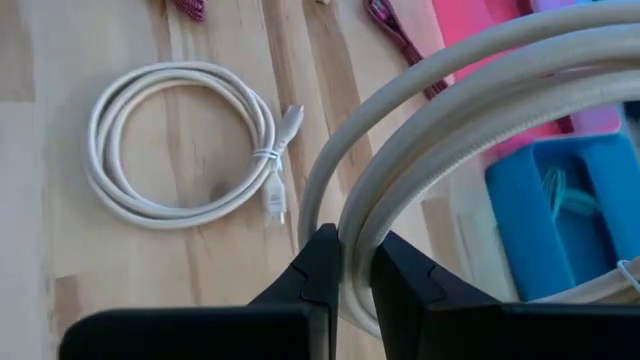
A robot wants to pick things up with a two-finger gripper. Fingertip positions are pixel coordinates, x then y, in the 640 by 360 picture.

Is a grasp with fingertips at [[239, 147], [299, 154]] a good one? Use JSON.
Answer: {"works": true}

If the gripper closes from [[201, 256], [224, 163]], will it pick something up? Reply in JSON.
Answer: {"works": true}

